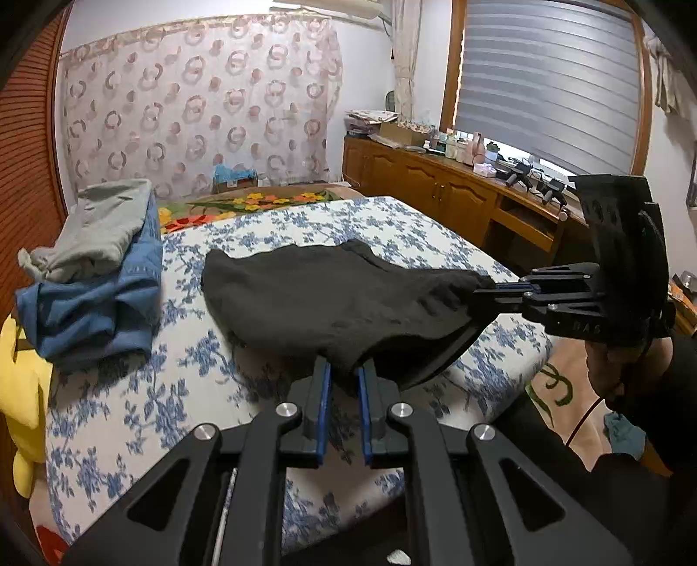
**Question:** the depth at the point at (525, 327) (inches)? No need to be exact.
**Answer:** The point at (525, 327) sits about 12 inches away.

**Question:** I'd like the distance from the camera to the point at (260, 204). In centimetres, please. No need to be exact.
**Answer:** The camera is 124 centimetres from the point at (260, 204).

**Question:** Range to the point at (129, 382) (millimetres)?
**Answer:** The point at (129, 382) sits about 180 millimetres away.

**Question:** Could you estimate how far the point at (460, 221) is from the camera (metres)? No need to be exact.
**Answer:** 1.43 metres, roughly.

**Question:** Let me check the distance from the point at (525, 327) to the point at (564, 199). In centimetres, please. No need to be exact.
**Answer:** 128 centimetres

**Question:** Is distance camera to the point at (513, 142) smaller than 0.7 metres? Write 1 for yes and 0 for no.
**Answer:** 0

